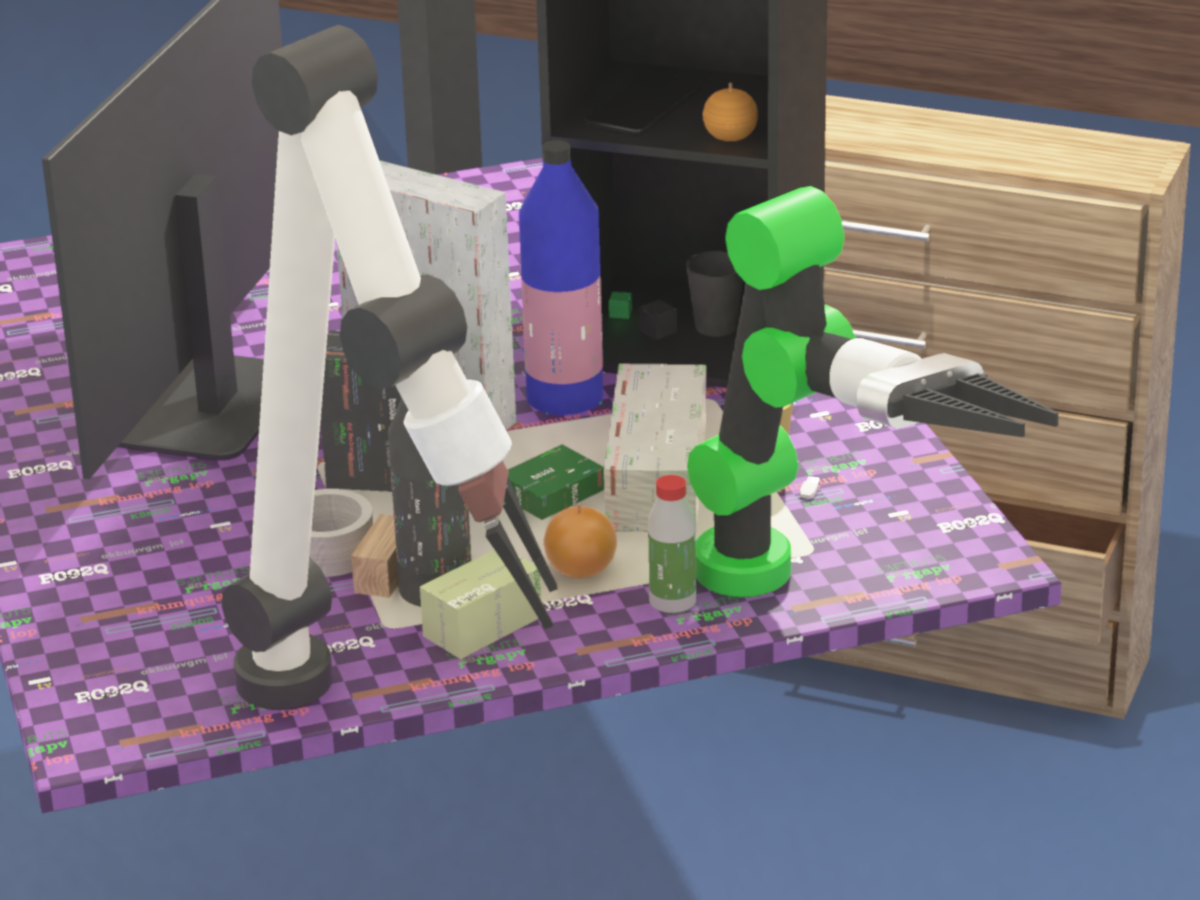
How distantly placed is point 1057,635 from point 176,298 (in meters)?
1.564

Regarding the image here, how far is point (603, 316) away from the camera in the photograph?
3591mm

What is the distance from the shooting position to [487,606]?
2988mm

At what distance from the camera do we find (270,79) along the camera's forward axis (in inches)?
99.78

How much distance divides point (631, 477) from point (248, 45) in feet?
2.316

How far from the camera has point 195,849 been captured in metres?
4.255

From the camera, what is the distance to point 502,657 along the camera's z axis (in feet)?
9.816

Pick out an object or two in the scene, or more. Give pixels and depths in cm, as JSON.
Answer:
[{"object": "bottle", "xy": [672, 547], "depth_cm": 301.5}, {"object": "monitor", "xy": [168, 243], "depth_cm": 328.3}]

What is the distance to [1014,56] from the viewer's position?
6.361 m

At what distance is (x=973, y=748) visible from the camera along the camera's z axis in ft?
14.490

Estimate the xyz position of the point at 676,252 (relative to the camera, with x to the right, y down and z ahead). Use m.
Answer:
(0.092, -0.238, 3.644)

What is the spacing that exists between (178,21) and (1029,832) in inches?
136.22

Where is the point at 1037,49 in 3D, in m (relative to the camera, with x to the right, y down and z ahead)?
(0.915, -0.838, 6.334)

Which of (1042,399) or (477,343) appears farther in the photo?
(1042,399)

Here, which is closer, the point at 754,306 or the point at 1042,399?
the point at 754,306

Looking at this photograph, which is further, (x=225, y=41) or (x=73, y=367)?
(x=225, y=41)

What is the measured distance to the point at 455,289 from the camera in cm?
327.7

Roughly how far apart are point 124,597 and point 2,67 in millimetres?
3844
